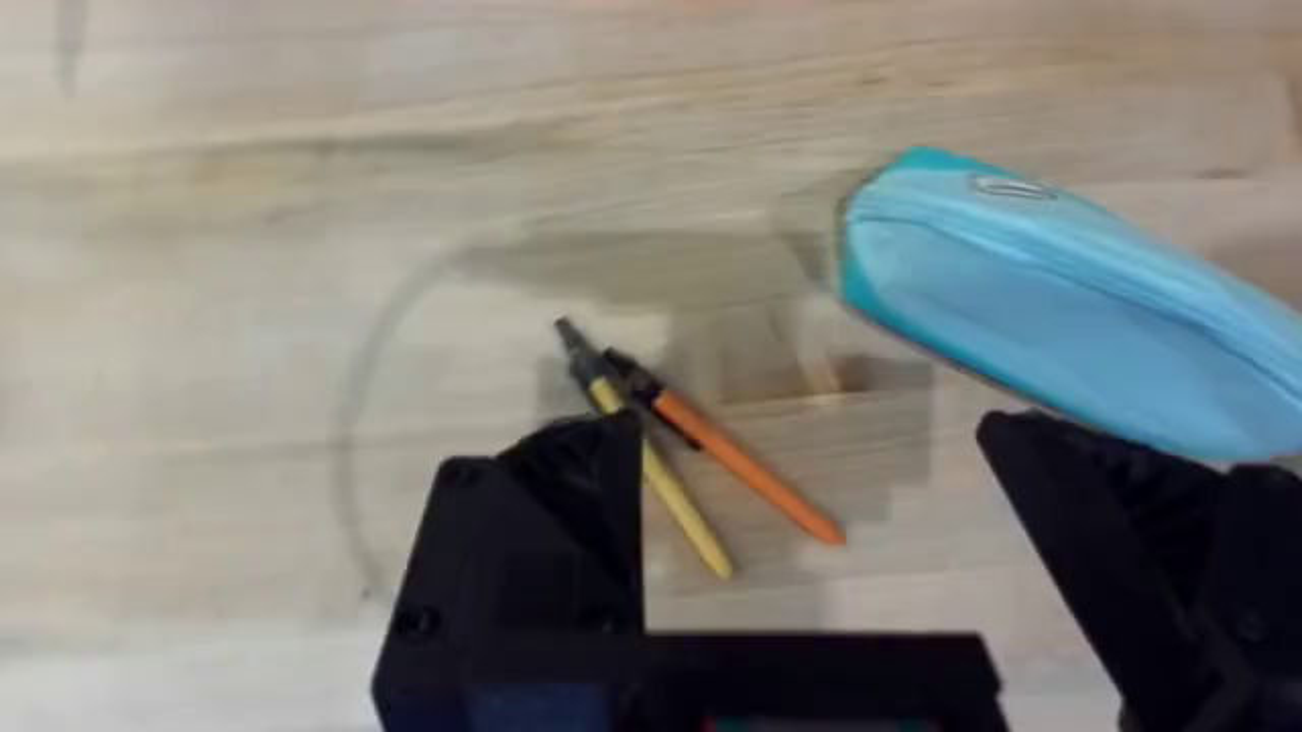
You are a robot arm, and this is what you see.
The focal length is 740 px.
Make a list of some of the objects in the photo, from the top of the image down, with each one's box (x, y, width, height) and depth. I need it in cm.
1. light blue pencil case: [840, 148, 462, 314], 27.7 cm
2. yellow pen: [555, 317, 179, 263], 34.5 cm
3. orange pen: [602, 348, 244, 197], 34.4 cm

